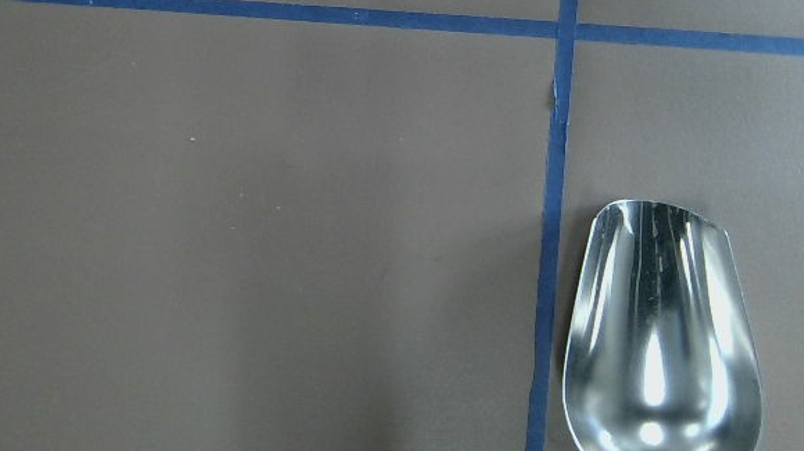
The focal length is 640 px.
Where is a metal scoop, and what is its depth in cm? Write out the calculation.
Location: (663, 393)
Edges: (570, 336), (750, 336)
Size in the image = 750 - 570 = 180 px
Physical size ≈ 9.3 cm
Distance from the camera = focal length · physical size / size in the image = 640 · 9.3 / 180 = 33.1 cm
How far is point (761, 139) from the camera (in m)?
0.36
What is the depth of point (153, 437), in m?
0.37
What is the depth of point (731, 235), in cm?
35.6
